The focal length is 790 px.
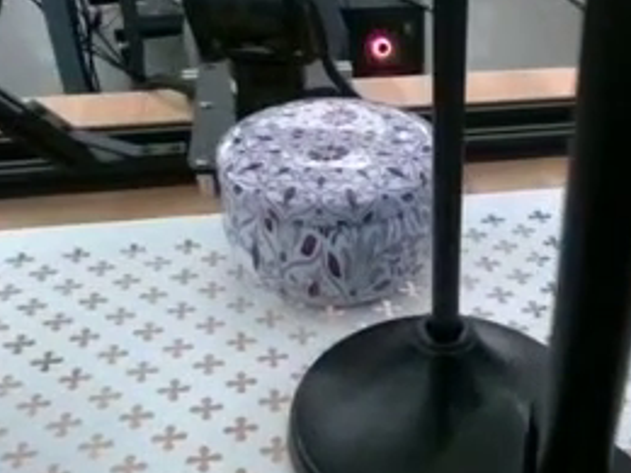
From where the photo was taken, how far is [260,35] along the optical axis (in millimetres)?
568

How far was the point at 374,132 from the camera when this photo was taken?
218 mm

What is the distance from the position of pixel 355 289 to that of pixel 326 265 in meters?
0.011

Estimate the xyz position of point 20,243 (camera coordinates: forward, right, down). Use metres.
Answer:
(0.256, -0.087, 0.003)

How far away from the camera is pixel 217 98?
0.675 meters

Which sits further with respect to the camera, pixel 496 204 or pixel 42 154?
pixel 42 154

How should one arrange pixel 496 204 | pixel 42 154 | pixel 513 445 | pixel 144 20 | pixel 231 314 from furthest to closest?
pixel 144 20, pixel 42 154, pixel 496 204, pixel 231 314, pixel 513 445

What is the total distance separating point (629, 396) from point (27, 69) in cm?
218.6

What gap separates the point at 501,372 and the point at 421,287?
55 millimetres

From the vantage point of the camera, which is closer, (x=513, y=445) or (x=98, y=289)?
(x=513, y=445)

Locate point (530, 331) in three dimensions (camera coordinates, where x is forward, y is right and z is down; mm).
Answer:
(204, 58, 25)

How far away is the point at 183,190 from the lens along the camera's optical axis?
0.605 meters

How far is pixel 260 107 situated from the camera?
60.8 centimetres

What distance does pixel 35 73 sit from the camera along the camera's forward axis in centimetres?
217.5

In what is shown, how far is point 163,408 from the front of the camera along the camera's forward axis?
7.50 inches

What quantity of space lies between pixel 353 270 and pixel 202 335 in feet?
0.144

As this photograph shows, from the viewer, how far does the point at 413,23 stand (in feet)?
7.133

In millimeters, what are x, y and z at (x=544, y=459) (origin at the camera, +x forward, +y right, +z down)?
(65, 20, 19)

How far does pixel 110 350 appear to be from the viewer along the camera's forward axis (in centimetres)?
21.1

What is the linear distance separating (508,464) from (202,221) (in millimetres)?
193

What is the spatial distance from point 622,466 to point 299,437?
10.0cm

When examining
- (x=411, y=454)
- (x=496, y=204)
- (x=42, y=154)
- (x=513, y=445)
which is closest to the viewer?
(x=513, y=445)

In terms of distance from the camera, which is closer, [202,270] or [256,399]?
[256,399]
